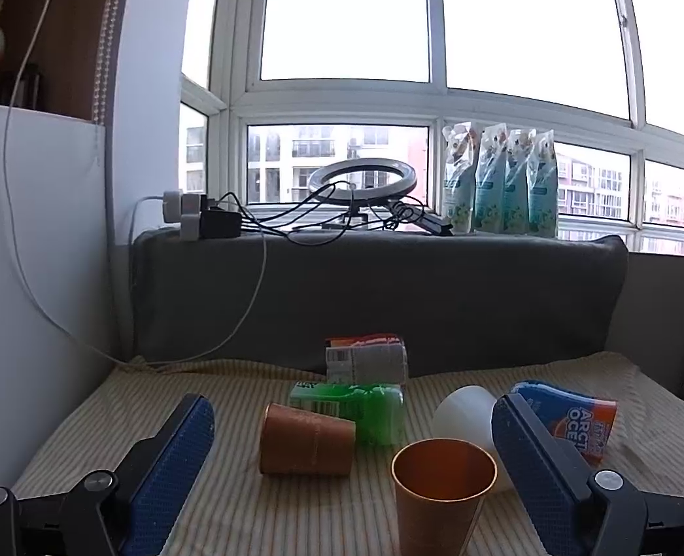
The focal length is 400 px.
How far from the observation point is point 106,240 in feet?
1.94

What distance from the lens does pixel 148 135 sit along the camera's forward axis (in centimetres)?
69.4

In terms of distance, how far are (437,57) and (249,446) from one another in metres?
1.36

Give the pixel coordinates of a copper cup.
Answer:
(442,498)

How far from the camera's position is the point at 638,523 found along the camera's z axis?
0.163 feet

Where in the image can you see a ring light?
[361, 180]

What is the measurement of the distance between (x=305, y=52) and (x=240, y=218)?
0.96 meters

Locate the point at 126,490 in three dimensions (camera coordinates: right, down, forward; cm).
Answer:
(-4.6, 4.4, 6.8)

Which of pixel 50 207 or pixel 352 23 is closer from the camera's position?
pixel 50 207

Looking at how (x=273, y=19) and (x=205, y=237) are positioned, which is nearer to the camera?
(x=205, y=237)

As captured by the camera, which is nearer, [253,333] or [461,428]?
[461,428]

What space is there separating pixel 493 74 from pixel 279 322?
1.27 metres

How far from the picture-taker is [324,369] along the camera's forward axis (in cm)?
60.2

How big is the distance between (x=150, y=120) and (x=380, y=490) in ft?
2.46

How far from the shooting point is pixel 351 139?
1359mm

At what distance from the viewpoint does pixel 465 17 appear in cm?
123.8

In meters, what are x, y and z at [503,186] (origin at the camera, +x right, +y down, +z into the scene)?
(0.329, -0.188, 0.763)

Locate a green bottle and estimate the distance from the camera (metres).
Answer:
[354, 403], 0.395 metres

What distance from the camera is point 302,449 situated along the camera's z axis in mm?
334

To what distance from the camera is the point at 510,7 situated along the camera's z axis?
1.22 m

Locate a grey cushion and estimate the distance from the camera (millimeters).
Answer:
[380,299], 592 millimeters
